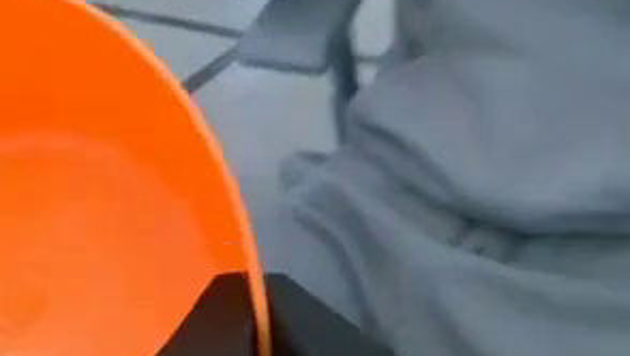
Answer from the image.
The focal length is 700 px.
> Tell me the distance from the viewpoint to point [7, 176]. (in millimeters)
148
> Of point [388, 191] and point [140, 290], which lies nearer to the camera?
point [140, 290]
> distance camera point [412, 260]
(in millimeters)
589
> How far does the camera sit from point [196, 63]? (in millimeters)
2372
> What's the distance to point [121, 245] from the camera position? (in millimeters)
144
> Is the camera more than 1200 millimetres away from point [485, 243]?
No.
